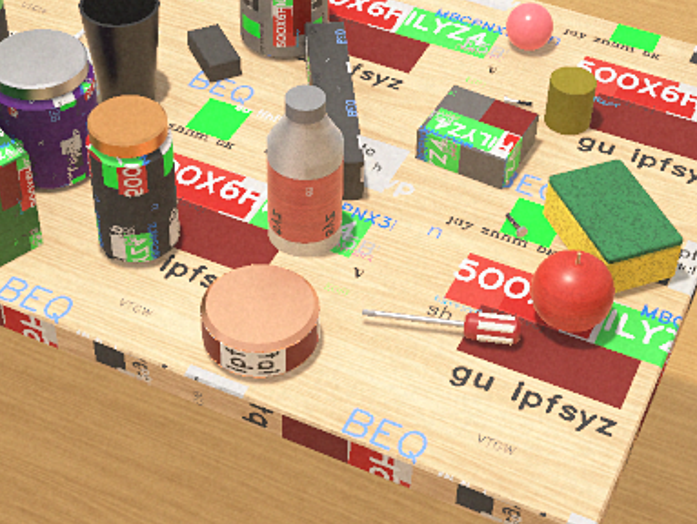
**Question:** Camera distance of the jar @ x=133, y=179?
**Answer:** 102.8cm

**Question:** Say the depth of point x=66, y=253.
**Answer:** 110.0cm

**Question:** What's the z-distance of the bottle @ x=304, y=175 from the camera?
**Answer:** 104.4cm

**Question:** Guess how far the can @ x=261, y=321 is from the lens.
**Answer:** 100.8cm

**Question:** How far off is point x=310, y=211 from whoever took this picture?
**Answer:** 107.0cm

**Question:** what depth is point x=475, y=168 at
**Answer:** 116.1cm

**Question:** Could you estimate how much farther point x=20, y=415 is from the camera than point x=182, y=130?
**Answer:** 65.5cm

